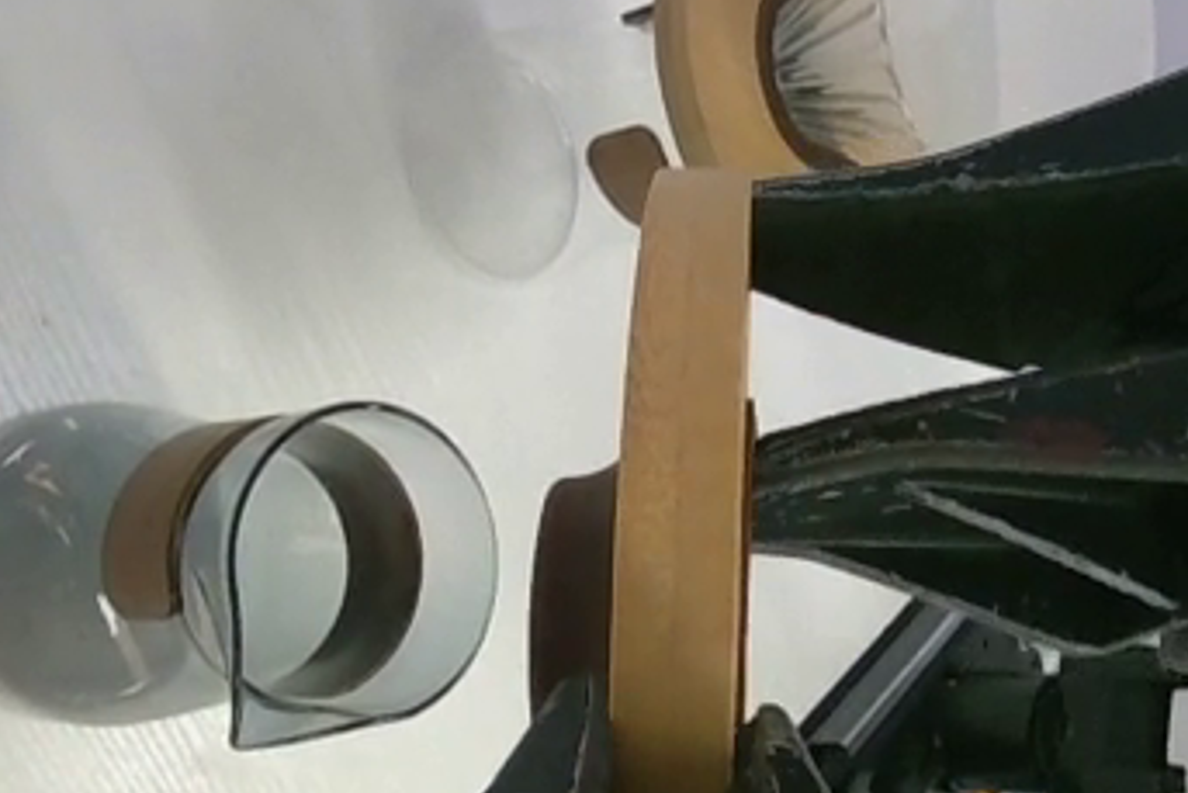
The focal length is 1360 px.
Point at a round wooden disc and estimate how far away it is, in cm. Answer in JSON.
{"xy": [684, 451], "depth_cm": 12.6}
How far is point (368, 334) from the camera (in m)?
0.45
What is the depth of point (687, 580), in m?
0.12
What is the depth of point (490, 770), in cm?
48.9
